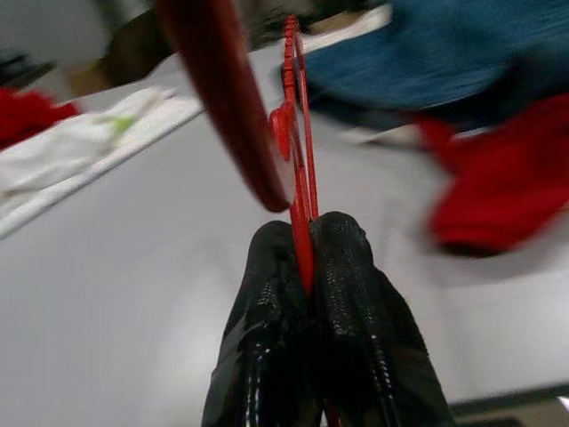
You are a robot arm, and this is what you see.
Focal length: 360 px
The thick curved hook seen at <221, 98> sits 2.0 in from the camera.
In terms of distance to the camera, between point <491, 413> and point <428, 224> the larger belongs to point <428, 224>.
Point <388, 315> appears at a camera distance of 2.4 in.
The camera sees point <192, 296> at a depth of 7.4 in.
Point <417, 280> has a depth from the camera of 6.7 in.
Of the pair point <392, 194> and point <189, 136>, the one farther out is point <189, 136>.
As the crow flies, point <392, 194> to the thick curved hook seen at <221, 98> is 7.5 in.
